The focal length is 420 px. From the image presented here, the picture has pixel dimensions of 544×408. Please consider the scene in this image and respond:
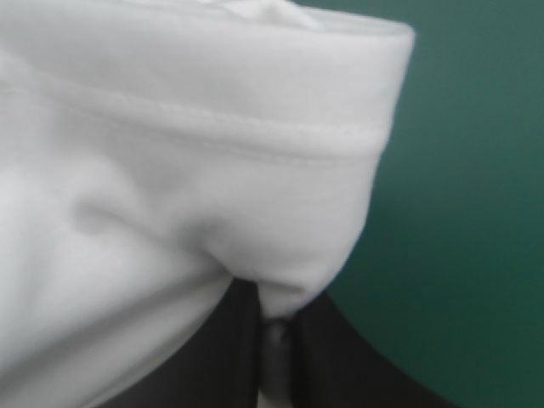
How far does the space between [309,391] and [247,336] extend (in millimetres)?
18

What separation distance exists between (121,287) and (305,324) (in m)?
0.054

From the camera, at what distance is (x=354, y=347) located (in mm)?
78

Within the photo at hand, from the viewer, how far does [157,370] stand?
69mm

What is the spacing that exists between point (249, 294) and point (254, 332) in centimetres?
1.4

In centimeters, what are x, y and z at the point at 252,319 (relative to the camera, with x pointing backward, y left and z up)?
(-8.8, 0.4, -2.8)

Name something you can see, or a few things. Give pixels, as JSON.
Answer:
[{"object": "T-shirt", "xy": [196, 162]}]

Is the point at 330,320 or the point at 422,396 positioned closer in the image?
the point at 422,396

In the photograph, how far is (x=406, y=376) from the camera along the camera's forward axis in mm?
68

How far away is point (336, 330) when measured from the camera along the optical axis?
0.276ft

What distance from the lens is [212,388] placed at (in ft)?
0.208

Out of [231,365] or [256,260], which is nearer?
[231,365]

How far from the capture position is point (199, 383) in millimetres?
65

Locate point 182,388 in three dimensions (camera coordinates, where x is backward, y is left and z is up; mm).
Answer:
(-63, 13, -30)

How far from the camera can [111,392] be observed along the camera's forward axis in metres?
0.122

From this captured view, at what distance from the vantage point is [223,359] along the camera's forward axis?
2.86 inches

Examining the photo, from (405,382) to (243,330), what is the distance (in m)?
0.032
